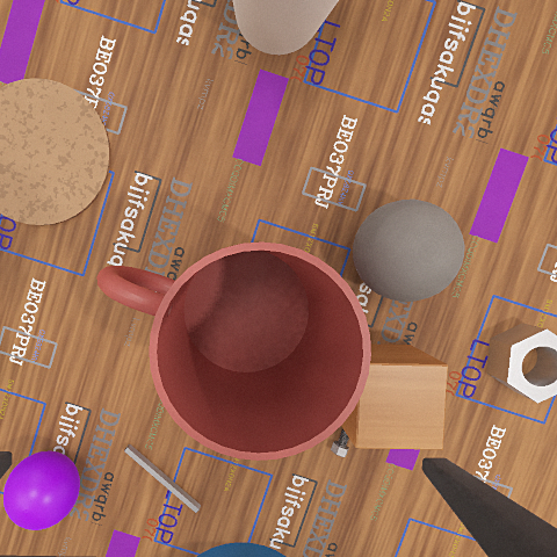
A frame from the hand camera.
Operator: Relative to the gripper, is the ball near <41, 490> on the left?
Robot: Yes.
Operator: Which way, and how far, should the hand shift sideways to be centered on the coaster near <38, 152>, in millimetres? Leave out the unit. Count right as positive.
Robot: -111
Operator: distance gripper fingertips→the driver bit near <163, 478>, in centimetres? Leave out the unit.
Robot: 18.7
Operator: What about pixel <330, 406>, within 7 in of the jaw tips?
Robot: Yes.
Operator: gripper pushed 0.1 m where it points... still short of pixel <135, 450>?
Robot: Yes.
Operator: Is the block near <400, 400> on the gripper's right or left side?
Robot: right
